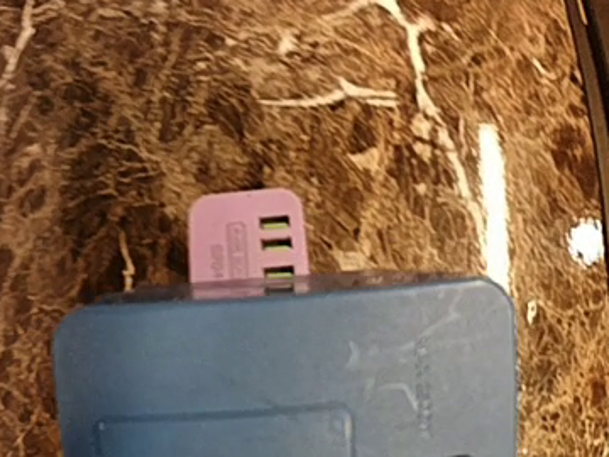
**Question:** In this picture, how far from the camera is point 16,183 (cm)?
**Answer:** 28.1 centimeters

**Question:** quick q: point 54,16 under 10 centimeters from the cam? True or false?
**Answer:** false

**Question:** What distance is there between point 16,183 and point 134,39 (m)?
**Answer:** 0.105 meters

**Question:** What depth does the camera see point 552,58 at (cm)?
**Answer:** 30.3 centimeters

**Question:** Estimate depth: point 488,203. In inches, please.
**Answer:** 10.9 inches

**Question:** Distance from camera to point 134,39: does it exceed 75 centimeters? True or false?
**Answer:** false

